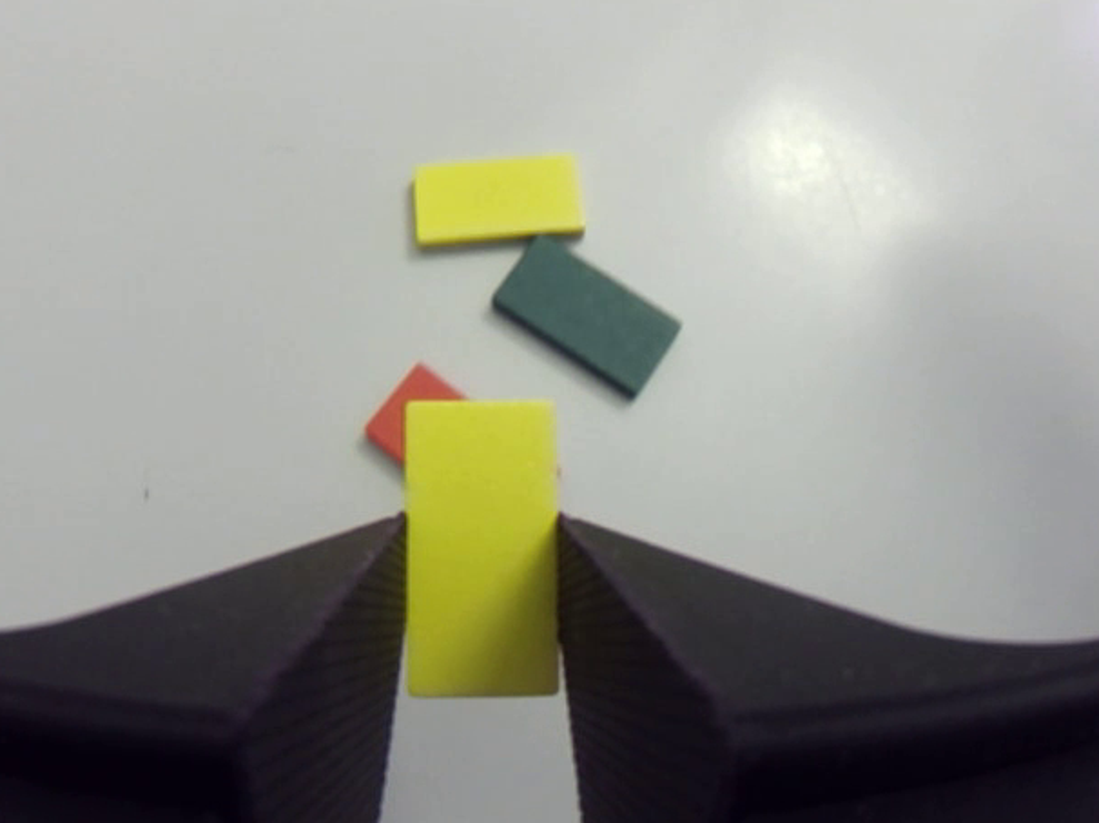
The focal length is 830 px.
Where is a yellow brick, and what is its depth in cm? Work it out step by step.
Pixel: (485, 649)
Edge pixels: (479, 402), (482, 694)
Apparent size = sqrt((482 - 479)^2 + (694 - 402)^2) = 292 px
Real size: about 4.9 cm
Depth = focal length * real size / apparent size = 830 * 4.9 / 292 = 13.9 cm
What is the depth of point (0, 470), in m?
0.19
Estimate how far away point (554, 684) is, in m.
0.13
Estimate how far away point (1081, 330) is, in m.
0.19
